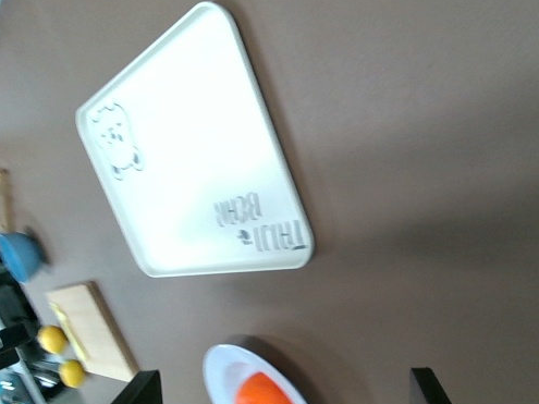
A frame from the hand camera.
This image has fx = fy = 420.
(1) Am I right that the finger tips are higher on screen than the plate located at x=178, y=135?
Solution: no
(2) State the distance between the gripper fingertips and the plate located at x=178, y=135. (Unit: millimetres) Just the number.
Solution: 392
